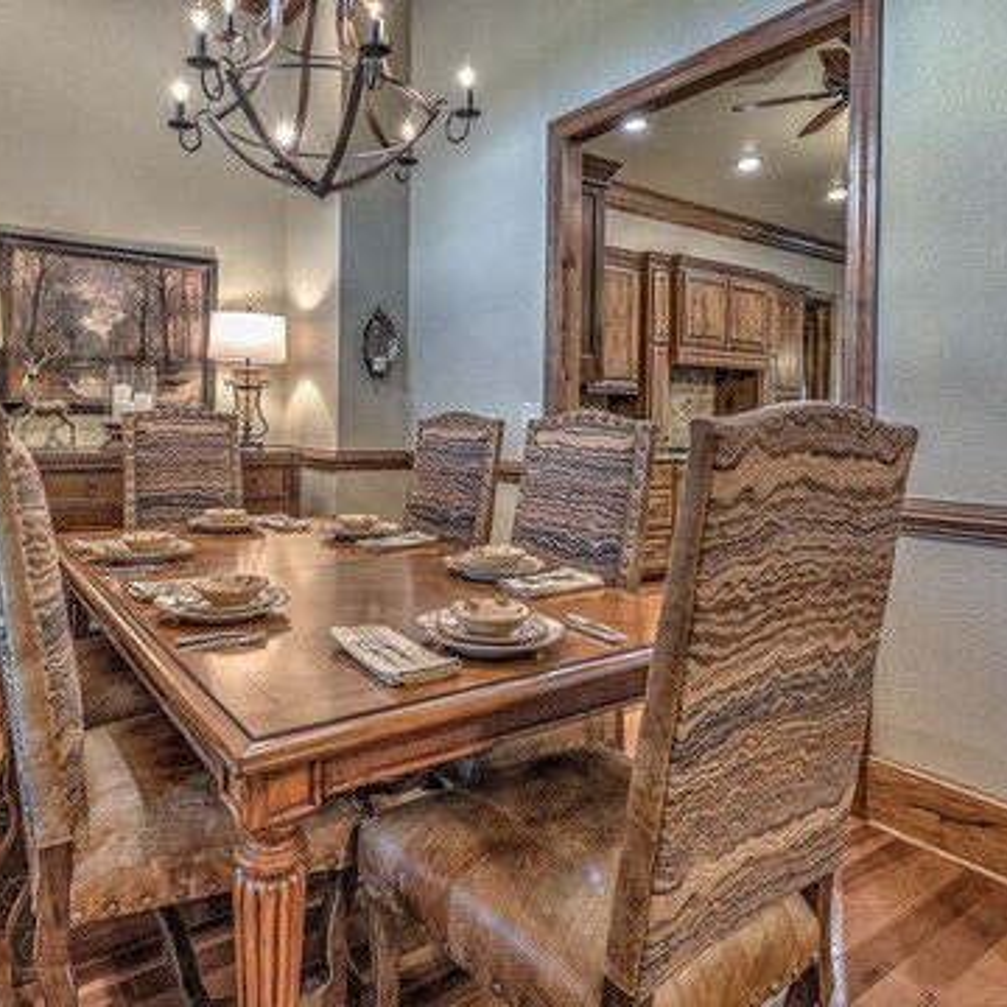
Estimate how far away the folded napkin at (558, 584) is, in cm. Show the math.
Opposite edges: (503, 589), (598, 574)
Real size ≈ 20.7 cm
Size in pixels = √((598 − 503)² + (589 − 574)²) = 96 px
Focal length ≈ 780 px
Depth = focal length × real size ÷ size in pixels = 780 × 20.7 ÷ 96 = 168.2 cm
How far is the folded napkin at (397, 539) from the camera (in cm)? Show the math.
Opposite edges: (363, 547), (436, 536)
Real size ≈ 20.8 cm
Size in pixels = √((436 − 363)² + (547 − 536)²) = 74 px
Depth = focal length × real size ÷ size in pixels = 780 × 20.8 ÷ 74 = 219.2 cm
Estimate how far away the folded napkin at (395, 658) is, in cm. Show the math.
Opposite edges: (331, 627), (441, 679)
Real size ≈ 18.7 cm
Size in pixels = √((441 − 331)² + (679 − 627)²) = 122 px
Depth = focal length × real size ÷ size in pixels = 780 × 18.7 ÷ 122 = 119.6 cm
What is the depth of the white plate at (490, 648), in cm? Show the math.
Opposite edges: (417, 627), (564, 634)
Real size ≈ 23.3 cm
Size in pixels = √((564 − 417)² + (634 − 627)²) = 147 px
Depth = focal length × real size ÷ size in pixels = 780 × 23.3 ÷ 147 = 123.6 cm
